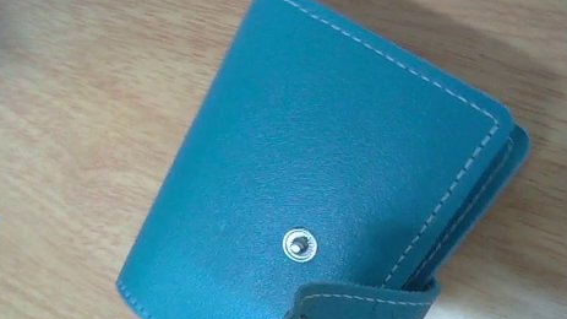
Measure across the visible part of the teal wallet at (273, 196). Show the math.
True size ≈ 7.7 cm
Edge pixels: (181, 146), (438, 287)
Size in the image = √((438 − 181)² + (287 − 146)²) = 293 px
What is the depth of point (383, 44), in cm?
10.8
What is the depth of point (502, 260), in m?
0.122
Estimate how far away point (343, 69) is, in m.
0.112
